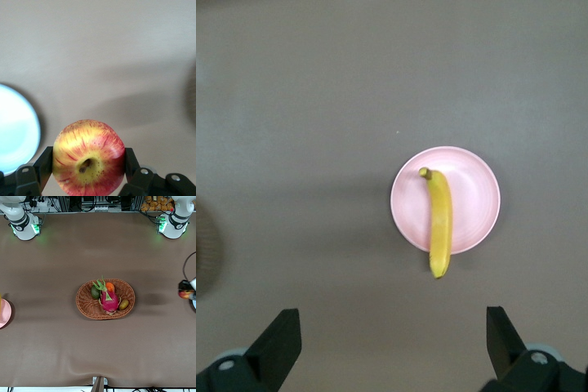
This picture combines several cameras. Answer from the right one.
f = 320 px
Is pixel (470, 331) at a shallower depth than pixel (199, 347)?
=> Yes.
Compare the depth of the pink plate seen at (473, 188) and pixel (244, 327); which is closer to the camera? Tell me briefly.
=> The pink plate seen at (473, 188), by the look of it.
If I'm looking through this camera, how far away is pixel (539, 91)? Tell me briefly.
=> Its depth is about 0.537 m.
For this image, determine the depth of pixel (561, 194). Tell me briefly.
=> Close to 0.553 m.
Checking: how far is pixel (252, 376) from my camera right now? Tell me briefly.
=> Somewhere near 0.100 m.
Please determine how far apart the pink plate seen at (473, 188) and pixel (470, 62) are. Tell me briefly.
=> Around 0.223 m, point to point.
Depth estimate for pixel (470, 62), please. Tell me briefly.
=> It's about 0.550 m away.
